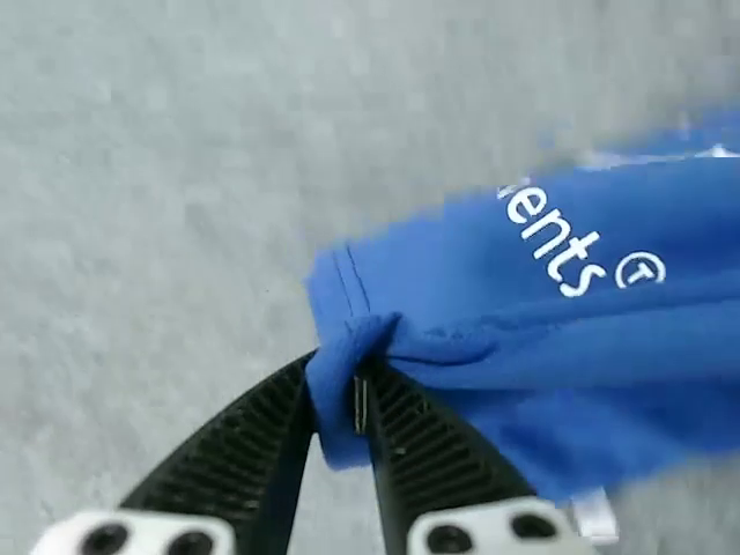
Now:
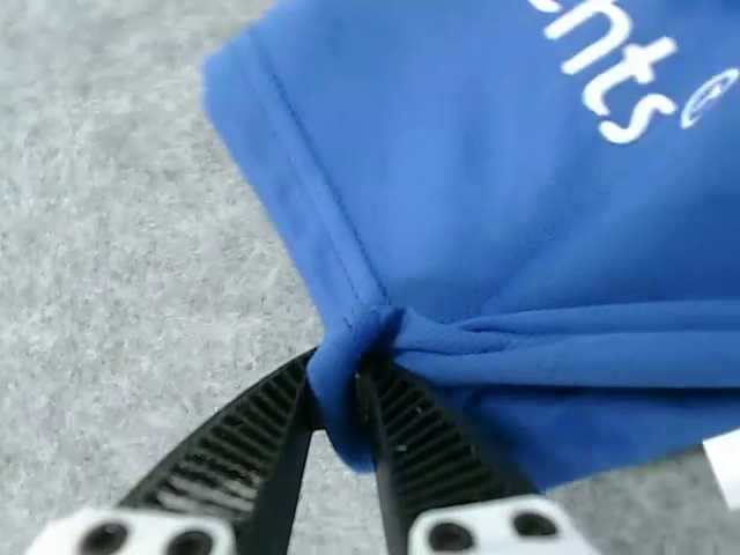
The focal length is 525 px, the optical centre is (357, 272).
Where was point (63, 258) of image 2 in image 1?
[135, 280]
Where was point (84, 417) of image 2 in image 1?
[125, 397]
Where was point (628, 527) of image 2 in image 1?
hidden
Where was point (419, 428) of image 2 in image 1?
on the gripper
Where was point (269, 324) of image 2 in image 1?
hidden
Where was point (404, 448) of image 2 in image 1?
on the gripper
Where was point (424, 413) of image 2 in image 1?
on the gripper
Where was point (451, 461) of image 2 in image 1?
on the gripper
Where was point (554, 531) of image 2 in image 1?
on the gripper
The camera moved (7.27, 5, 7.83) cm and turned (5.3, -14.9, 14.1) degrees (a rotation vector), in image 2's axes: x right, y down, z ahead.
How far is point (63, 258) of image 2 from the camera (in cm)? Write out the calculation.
Match in image 1: (135, 280)
Lens distortion: small
Corrected for the turn = (135, 280) rotated by (-5.3, 14.9, -14.1) degrees = (294, 361)
Disparity in x = 294 − 63 = 231 px
Pixels from centre = 294 − 357 = -63 px
Depth = (focal length × move right − pixels from centre × move ahead) ÷ disparity = (525 × 7.27 − (-63) × 7.83) ÷ 231 = (3816.75 − (-493.29)) ÷ 231 = 4310.04 ÷ 231 = 18.7 cm
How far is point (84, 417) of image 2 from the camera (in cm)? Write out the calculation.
Match in image 1: (125, 397)
Lens distortion: small
Corrected for the turn = (125, 397) rotated by (-5.3, 14.9, -14.1) degrees = (310, 474)
Disparity in x = 310 − 84 = 226 px
Pixels from centre = 310 − 357 = -47 px
Depth = (focal length × move right − pixels from centre × move ahead) ÷ disparity = (525 × 7.27 − (-47) × 7.83) ÷ 226 = (3816.75 − (-368.01)) ÷ 226 = 4184.76 ÷ 226 = 18.5 cm
